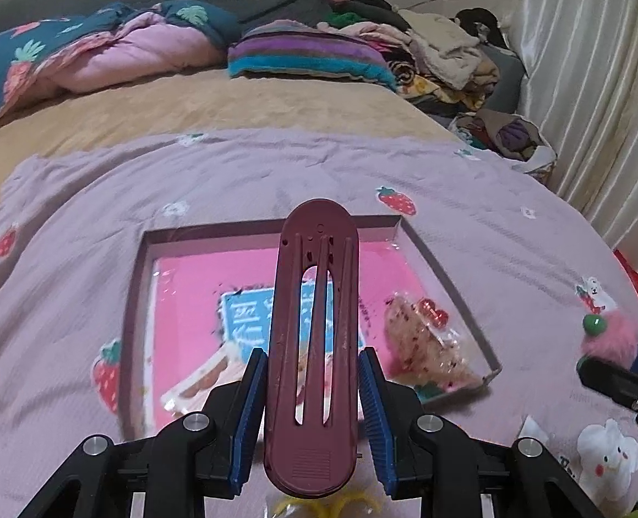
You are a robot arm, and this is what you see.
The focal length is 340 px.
What depth does the camera see the long maroon hair clip at <314, 323> at, in meters? Tell me briefly.
Somewhere near 0.121 m.
how much behind point <279, 503> is point <570, 459>
[meters] Answer in a sentence.
Point <570, 459> sits 0.033 m further back.
How much is the distance from the long maroon hair clip at <314, 323> to the shallow pink-lined box at <135, 301>, in meters? Answer in a sentence.
I get 0.224 m.
Measure point <66, 99> to point <333, 86>, straight line. [meters] Tell me briefly.
roughly 0.915 m
Is the shallow pink-lined box at <135, 301> more than 0.44 m from where the picture was taken?
No.
between point <66, 99> and point <525, 159> which is further from camera
Answer in a sentence.
That would be point <525, 159>.
How far does the camera sit from point <333, 86>, in meters? Tell me briefly.
About 1.011 m from the camera.
Which one's nearer, point <90, 33> or point <430, 176>? Answer in a sentence.
I'd say point <430, 176>.
